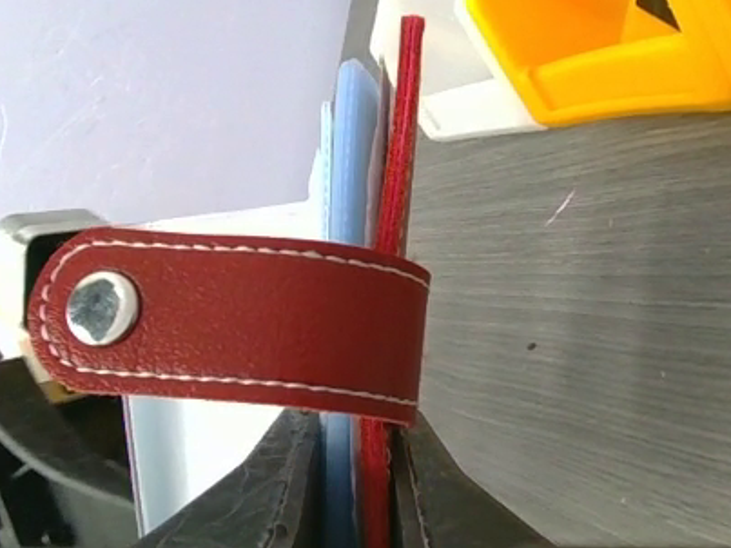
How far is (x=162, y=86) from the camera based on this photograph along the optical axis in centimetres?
80.1

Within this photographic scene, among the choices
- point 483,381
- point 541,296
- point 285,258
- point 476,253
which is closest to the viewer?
point 285,258

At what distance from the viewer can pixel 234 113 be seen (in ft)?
2.71

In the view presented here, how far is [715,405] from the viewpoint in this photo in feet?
0.90

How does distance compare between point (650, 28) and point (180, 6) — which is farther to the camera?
point (180, 6)

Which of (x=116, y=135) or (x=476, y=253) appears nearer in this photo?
(x=476, y=253)

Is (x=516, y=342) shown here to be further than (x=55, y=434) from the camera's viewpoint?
Yes

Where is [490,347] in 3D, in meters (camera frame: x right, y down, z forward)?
(0.068, 0.040, 0.424)

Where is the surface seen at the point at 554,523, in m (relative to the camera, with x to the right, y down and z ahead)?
(0.085, 0.112, 0.344)

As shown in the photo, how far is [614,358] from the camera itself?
33.0 centimetres

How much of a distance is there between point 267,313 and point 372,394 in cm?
1.7

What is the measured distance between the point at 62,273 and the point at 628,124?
0.999ft

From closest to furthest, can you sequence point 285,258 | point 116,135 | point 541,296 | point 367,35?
point 285,258, point 541,296, point 367,35, point 116,135

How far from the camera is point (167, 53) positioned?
0.80m

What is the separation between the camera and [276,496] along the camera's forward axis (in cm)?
9.2

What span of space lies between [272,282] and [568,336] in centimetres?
28.6

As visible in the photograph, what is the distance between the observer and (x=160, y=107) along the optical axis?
2.628 feet

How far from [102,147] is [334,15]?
0.929 ft

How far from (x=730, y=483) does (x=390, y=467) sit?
0.659ft

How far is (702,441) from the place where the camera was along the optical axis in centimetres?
27.6

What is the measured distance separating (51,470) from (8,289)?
9.3cm

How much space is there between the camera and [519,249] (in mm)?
417

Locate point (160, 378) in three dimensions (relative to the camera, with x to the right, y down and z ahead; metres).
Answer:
(-0.025, 0.013, 0.096)
